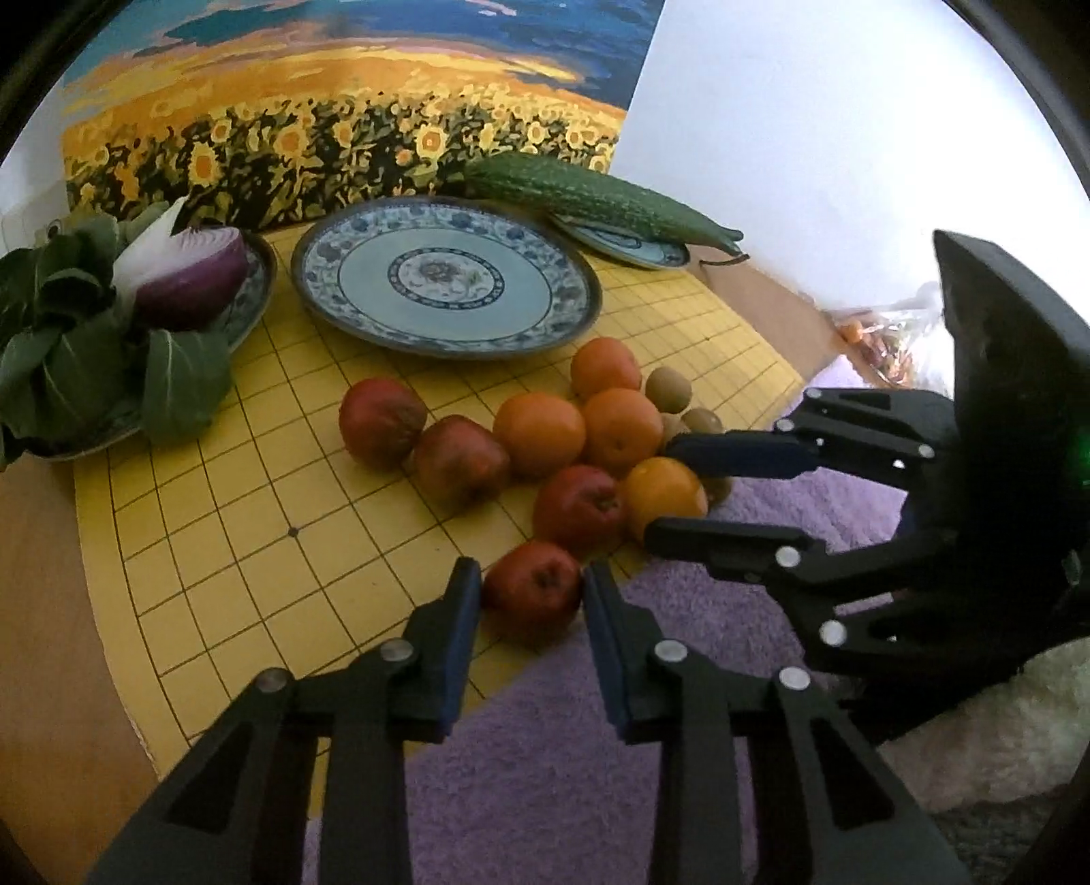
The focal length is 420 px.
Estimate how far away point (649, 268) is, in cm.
31.9
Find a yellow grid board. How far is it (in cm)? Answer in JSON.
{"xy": [240, 551], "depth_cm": 11.5}
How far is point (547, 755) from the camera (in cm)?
10.4
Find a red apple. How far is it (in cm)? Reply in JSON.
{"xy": [580, 505], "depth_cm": 13.2}
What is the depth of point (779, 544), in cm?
10.9
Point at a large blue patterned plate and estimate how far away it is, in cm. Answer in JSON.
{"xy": [417, 274], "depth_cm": 21.5}
